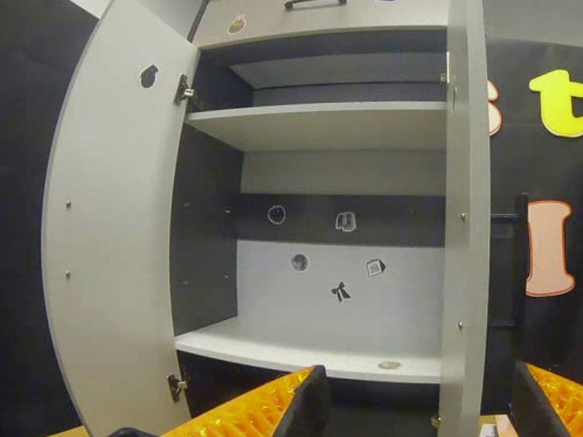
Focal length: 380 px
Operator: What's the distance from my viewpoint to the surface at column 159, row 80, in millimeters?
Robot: It's about 577 mm away.
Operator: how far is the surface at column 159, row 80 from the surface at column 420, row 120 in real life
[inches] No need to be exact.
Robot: Around 18 in.
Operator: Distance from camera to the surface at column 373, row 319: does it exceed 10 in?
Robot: yes
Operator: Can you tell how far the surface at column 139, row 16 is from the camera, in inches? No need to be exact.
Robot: It's 19 in away.
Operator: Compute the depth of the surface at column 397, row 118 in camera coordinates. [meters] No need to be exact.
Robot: The surface at column 397, row 118 sits about 0.56 m away.
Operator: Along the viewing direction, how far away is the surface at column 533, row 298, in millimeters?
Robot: I'd say 872 mm.
